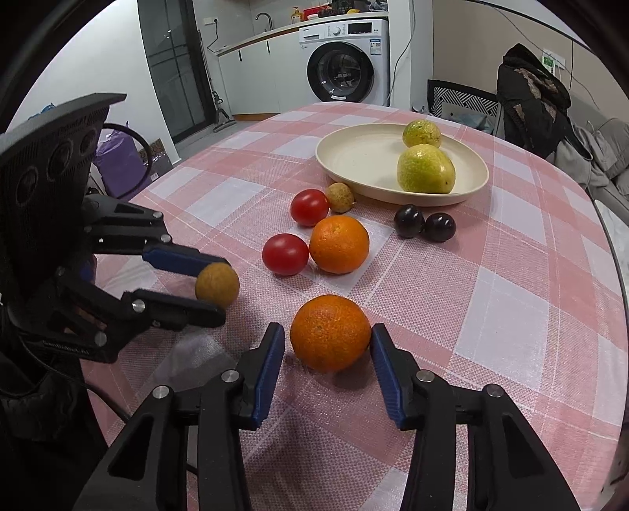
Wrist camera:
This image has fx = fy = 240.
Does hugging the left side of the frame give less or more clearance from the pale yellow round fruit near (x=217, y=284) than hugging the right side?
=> Less.
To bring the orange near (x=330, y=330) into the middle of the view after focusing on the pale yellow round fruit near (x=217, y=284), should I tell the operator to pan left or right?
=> Right.
